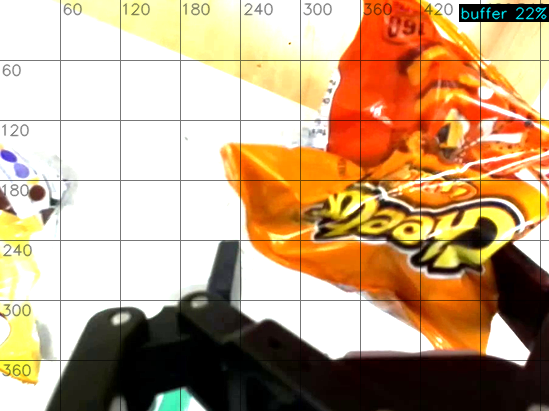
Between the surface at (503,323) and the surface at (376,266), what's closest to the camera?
The surface at (376,266), by the look of it.
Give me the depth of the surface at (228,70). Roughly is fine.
Somewhere near 32 centimetres.
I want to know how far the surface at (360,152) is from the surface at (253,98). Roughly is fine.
Estimated: 6 centimetres.
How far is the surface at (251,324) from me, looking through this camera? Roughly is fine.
About 10 centimetres.
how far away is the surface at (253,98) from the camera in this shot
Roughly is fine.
Estimated at 18 centimetres.
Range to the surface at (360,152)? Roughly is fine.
13 centimetres or so.
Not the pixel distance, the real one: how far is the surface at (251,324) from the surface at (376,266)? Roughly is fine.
roughly 5 centimetres
